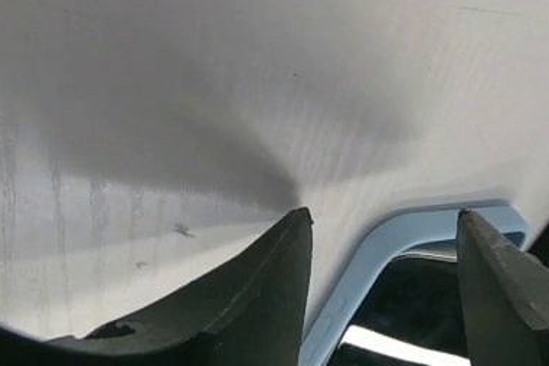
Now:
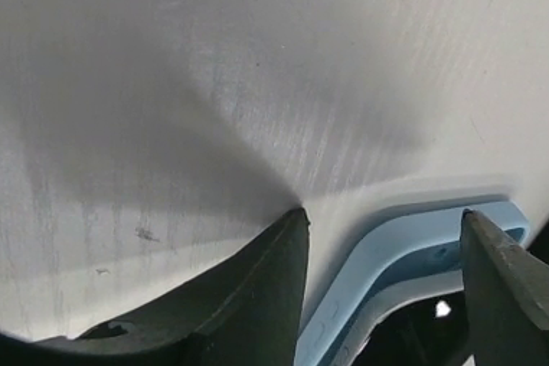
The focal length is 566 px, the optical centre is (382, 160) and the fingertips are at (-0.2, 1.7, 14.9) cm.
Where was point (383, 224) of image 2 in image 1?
[387, 222]
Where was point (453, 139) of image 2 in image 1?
[460, 146]
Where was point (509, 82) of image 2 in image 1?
[514, 95]
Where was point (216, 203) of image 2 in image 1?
[232, 195]
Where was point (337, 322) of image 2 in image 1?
[345, 314]
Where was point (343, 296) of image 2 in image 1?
[351, 289]
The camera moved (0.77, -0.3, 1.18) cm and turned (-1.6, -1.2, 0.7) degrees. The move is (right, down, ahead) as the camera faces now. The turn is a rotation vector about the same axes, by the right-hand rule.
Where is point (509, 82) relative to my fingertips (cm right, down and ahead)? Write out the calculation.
Match in image 1: (514, 95)
Lens distortion: small, but the parallax is too slight for a reliable depth
Depth by eye ~ 15.4 cm
Right of the camera = (x - centre x) * depth / focal length = (509 - 382) * 15.4 / 566 = 3.5 cm
Down from the camera = (y - centre y) * depth / focal length = (82 - 160) * 15.4 / 566 = -2.1 cm
From the fingertips = (right, down, depth) - fingertips = (3.5, -2.1, 15.4) - (-0.2, 1.7, 14.9) = (3.7, -3.8, 0.5) cm
Between the fingers? no
